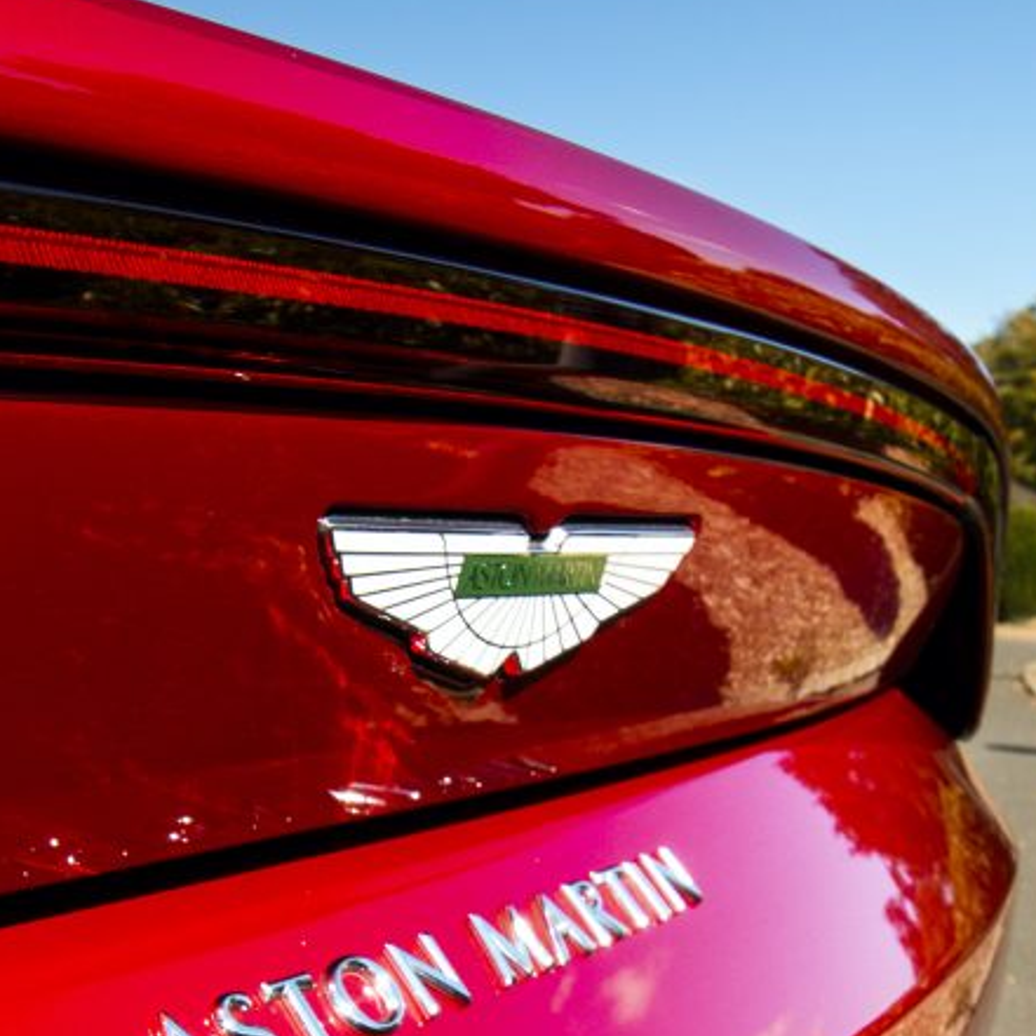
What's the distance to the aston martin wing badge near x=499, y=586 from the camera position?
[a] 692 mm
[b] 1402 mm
a
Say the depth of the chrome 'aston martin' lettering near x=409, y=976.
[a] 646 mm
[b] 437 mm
a
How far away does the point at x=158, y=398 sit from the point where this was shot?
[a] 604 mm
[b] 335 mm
a
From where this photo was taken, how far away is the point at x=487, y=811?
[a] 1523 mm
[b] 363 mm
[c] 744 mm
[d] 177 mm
c
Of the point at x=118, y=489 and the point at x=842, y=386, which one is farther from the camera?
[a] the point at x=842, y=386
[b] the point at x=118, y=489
a
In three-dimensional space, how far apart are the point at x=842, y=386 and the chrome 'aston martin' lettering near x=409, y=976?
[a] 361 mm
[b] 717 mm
a
